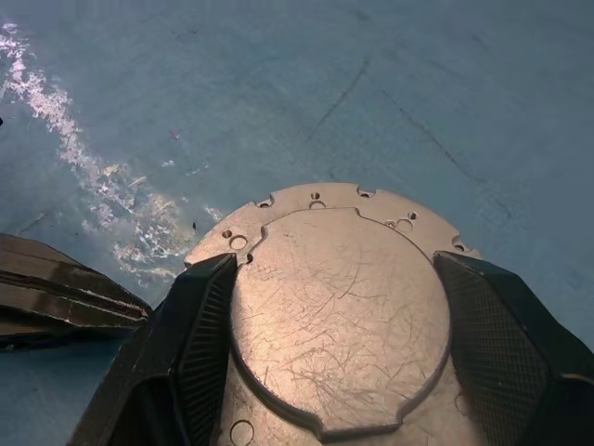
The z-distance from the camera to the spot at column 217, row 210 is 16.6 cm.
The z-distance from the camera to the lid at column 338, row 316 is 8.9 cm.
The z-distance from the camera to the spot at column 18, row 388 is 12.1 cm.
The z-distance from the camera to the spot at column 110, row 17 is 25.9 cm.
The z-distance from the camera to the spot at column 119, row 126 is 19.9 cm.
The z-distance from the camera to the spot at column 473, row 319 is 8.2 cm.
